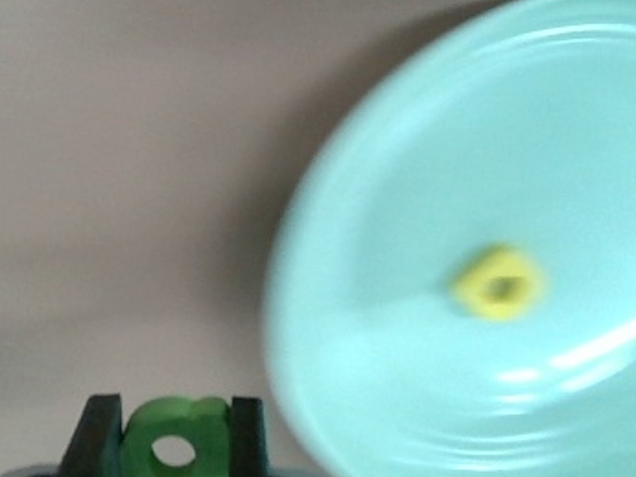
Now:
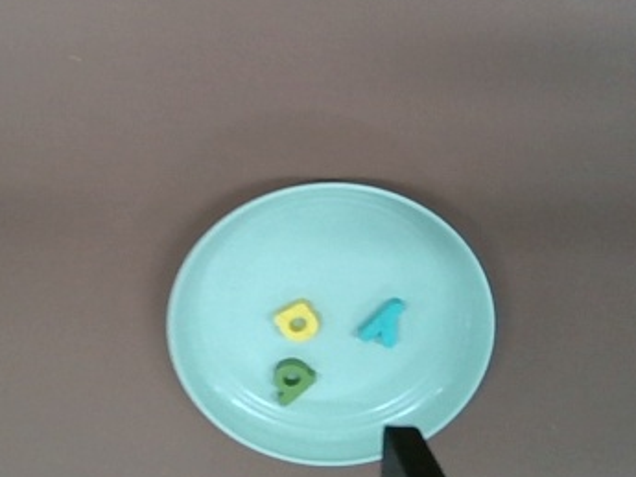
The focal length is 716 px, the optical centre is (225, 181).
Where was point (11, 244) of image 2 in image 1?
out of view
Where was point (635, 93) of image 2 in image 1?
out of view
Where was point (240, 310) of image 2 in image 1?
[390, 291]
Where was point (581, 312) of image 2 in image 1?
out of view
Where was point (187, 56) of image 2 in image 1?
out of view
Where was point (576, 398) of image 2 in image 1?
out of view
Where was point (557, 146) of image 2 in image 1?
out of view
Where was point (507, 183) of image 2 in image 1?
out of view
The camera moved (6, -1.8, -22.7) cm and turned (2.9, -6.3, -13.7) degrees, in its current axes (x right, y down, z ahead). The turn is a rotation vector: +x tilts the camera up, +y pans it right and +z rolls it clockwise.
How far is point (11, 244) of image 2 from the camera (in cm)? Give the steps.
Match in image 1: out of view, so can't triangulate
Depth ≈ 46.4 cm
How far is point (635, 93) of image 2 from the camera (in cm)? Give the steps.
Match in image 1: out of view, so can't triangulate
Depth ≈ 40.0 cm
